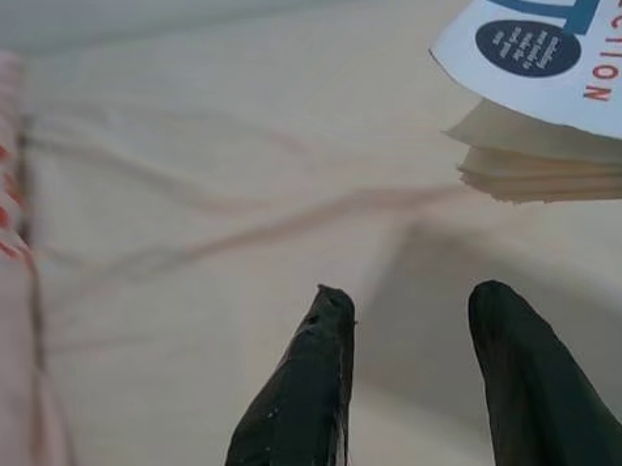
more remote of the point at 530,402 and the point at 72,445 = point at 72,445
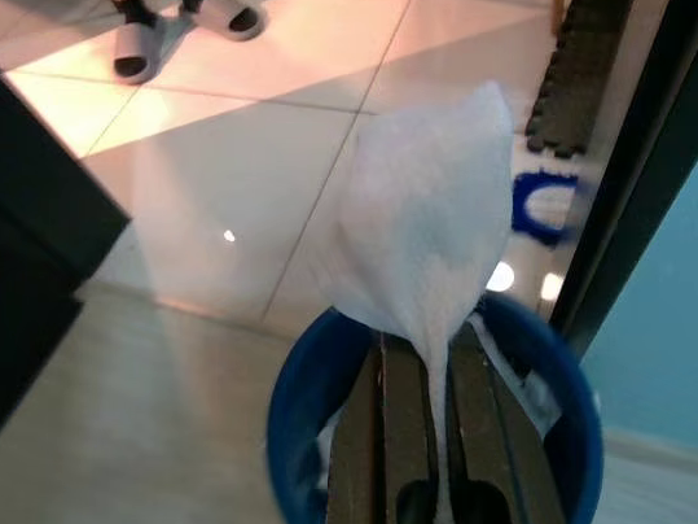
more remote of the white tissue at 422,228 and the point at 91,500 = point at 91,500
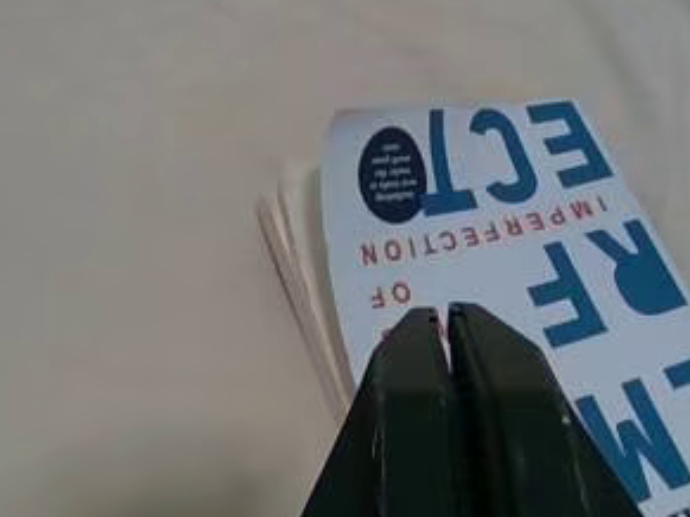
more remote of the point at 378,501 and the point at 397,269 = point at 397,269
